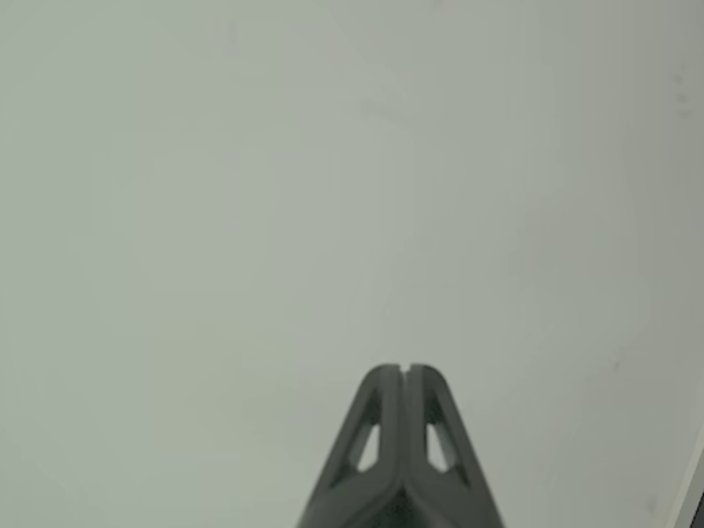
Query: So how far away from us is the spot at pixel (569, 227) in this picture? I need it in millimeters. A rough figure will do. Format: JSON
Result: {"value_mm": 658}
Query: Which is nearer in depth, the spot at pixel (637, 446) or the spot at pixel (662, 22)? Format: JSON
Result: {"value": "spot at pixel (662, 22)"}
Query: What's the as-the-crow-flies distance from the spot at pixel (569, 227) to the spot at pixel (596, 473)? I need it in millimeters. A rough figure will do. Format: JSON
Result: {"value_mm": 325}
